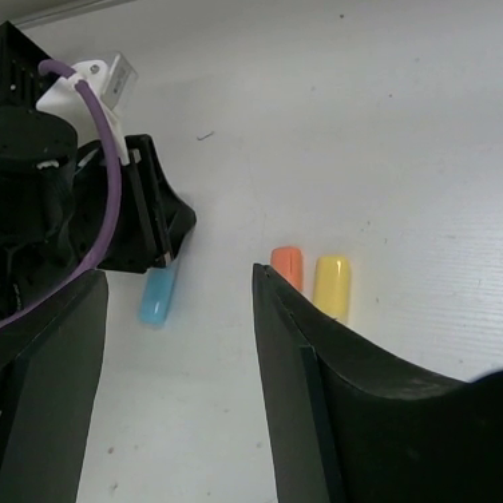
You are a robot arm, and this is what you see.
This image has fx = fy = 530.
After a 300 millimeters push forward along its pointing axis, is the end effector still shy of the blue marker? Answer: nope
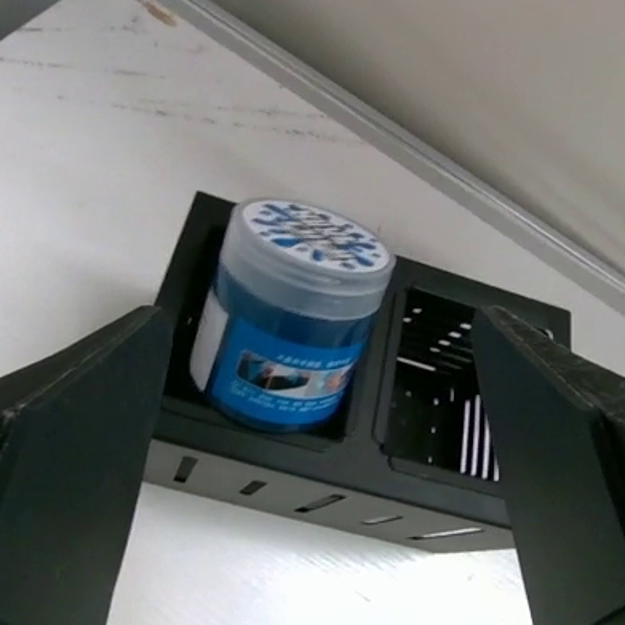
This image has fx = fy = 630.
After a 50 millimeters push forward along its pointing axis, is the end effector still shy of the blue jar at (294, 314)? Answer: nope
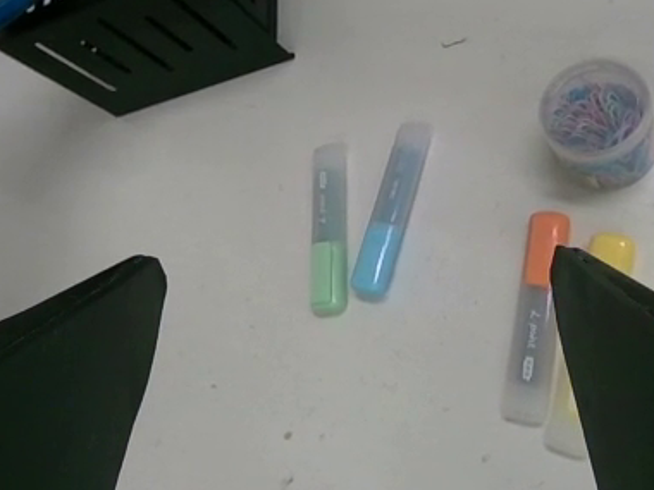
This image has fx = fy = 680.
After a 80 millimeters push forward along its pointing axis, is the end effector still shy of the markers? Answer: yep
